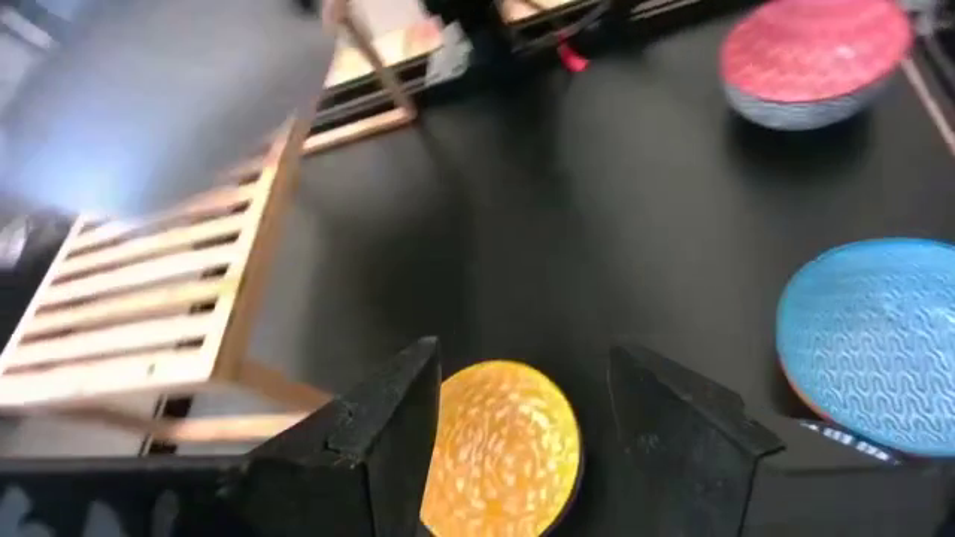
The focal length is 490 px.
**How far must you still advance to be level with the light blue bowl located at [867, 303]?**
16.3 cm

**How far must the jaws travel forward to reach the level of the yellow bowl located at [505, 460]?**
18.9 cm

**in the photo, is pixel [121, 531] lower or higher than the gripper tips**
lower

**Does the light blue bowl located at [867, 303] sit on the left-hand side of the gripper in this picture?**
no

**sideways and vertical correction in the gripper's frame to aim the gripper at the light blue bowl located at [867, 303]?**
21.7 cm to the right and 5.7 cm down

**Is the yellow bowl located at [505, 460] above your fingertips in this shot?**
no

